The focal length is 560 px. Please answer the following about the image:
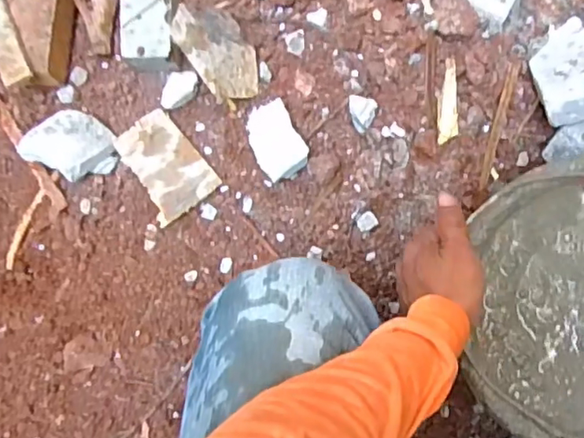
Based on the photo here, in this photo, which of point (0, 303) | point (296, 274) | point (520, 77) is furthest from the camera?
point (0, 303)

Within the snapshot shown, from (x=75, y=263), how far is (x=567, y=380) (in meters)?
0.55

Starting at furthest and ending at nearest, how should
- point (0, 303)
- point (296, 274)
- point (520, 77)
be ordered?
point (0, 303)
point (520, 77)
point (296, 274)

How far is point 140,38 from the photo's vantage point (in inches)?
26.93

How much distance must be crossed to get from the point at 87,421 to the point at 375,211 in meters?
0.40

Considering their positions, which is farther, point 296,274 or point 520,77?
point 520,77

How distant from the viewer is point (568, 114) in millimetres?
545

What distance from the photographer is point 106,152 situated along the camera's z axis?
692 mm

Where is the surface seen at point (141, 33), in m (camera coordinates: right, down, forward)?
(-0.162, -0.205, 0.685)

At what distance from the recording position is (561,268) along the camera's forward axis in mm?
457

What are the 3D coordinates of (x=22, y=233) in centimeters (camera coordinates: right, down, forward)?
(-30.9, 2.1, 71.8)

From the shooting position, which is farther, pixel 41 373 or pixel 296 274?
pixel 41 373

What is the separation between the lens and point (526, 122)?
63.4cm

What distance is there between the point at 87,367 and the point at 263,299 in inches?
13.69

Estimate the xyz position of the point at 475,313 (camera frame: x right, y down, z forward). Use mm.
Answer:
(140, 72, 405)

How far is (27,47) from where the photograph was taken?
692 millimetres

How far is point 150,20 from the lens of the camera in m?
0.68

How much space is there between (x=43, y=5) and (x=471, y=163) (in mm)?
515

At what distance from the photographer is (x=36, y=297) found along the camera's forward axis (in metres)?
0.70

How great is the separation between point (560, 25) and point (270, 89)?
1.139ft

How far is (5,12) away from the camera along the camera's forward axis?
70.3 cm

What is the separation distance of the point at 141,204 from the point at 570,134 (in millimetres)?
484
